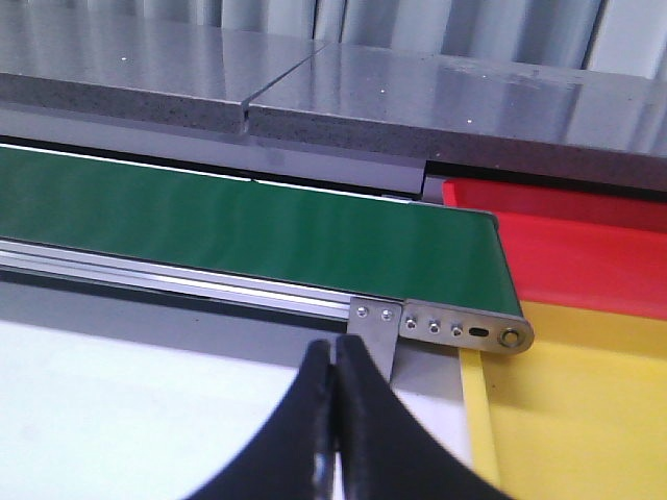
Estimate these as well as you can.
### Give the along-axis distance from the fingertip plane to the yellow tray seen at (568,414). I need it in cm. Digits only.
18.1

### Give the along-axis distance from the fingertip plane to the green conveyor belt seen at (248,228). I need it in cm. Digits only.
26.9

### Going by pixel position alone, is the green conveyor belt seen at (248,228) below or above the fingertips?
above

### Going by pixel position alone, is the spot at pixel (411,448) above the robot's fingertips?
no

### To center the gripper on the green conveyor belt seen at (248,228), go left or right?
left

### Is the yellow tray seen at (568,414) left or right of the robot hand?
right

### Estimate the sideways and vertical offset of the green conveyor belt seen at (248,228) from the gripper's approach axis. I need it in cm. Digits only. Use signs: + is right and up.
[-6.7, -5.9]

